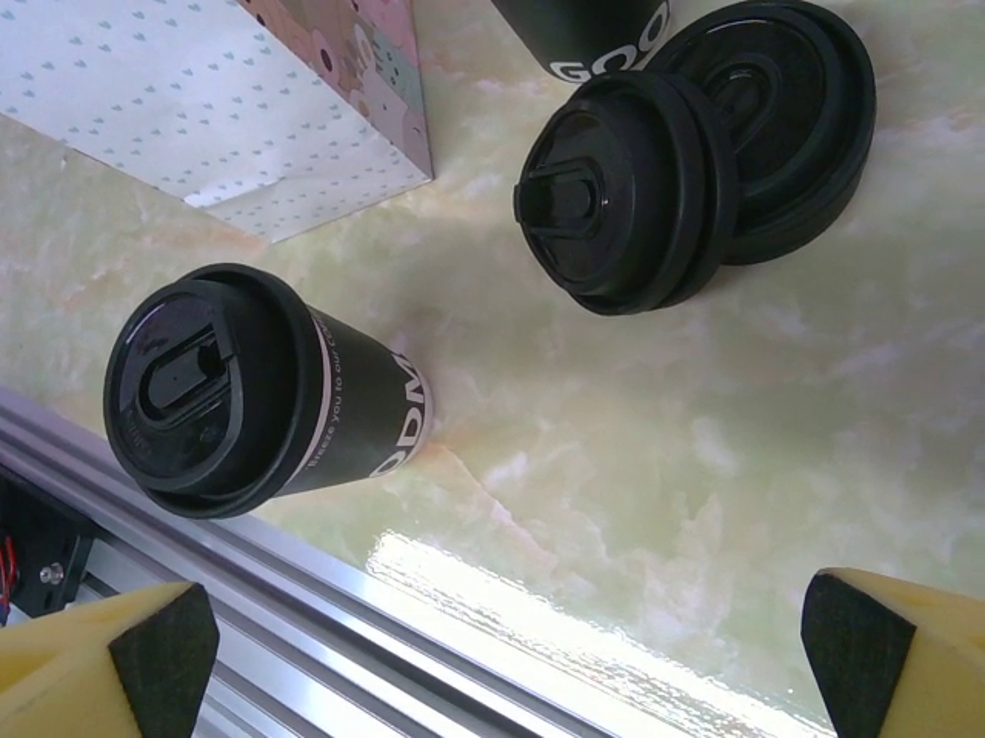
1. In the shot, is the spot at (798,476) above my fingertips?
yes
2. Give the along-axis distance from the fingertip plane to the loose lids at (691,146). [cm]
13.3 cm
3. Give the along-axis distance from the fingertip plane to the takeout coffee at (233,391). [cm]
9.2 cm
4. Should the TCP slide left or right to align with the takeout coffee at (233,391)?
left
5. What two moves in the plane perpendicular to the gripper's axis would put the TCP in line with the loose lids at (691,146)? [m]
right: 0.060 m / up: 0.057 m
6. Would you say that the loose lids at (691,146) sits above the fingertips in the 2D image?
yes
